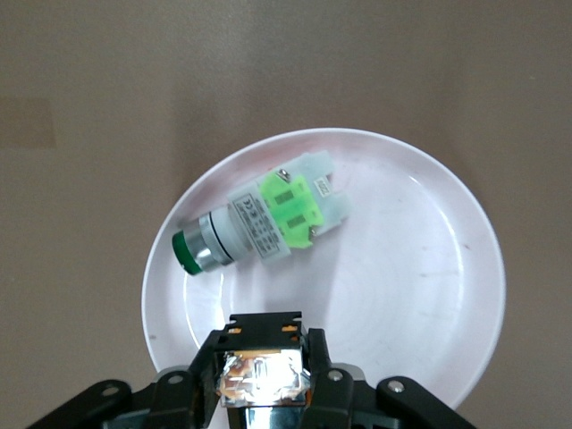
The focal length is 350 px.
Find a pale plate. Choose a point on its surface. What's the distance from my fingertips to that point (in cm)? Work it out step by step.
Where the fingertips would meet: pixel (267, 349), depth ≈ 16.4 cm
Pale plate: pixel (402, 285), depth ≈ 19.1 cm
Forward = object depth - fingertip depth = 19.1 - 16.4 = 2.7 cm
Right of the fingertips ≈ 7.3 cm
Down from the fingertips ≈ -2.5 cm
Distance = √(forward² + right² + down²) = √(2.7² + 7.3² + (-2.5)²) = 8.2 cm
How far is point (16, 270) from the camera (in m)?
0.182
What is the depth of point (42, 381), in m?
0.196
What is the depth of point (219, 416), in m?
0.175
